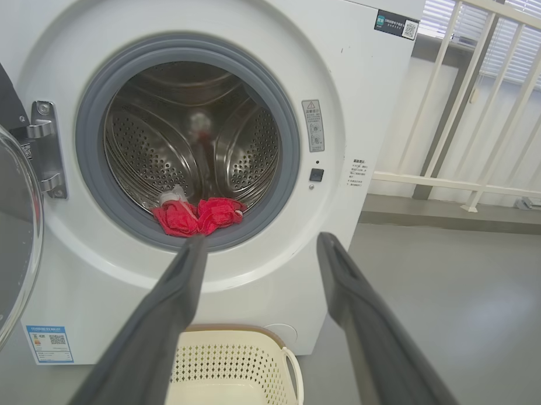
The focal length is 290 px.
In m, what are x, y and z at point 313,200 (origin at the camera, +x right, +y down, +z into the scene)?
(0.073, -0.002, 0.484)

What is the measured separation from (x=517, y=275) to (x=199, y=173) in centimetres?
128.0

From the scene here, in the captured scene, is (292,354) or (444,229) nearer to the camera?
(292,354)

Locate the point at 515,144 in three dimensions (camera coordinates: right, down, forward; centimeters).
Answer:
(132.9, -31.4, 151.8)

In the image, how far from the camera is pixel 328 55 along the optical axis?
371mm

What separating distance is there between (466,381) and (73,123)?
37.20 inches

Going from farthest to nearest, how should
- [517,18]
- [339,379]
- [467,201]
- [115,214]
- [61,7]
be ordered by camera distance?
[467,201] → [517,18] → [339,379] → [115,214] → [61,7]

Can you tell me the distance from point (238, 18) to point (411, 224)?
1361 millimetres

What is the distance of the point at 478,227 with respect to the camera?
4.840ft

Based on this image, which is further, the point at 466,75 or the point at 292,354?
the point at 466,75

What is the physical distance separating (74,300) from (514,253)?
5.492ft

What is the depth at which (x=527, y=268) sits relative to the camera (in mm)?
1181

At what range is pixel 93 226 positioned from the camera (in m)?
0.426

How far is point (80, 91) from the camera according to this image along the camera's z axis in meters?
0.344

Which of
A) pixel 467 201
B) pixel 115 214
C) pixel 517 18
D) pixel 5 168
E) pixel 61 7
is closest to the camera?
pixel 5 168

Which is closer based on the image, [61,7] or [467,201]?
[61,7]

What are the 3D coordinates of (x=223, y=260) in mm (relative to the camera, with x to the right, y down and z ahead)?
(-82, 105, 504)

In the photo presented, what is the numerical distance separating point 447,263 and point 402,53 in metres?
1.022

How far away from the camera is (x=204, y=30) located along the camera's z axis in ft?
1.113

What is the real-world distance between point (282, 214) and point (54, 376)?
544 mm

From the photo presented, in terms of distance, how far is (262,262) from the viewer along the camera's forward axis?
51.7 centimetres

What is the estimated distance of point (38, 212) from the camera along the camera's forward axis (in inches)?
9.80

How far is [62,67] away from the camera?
0.326 m
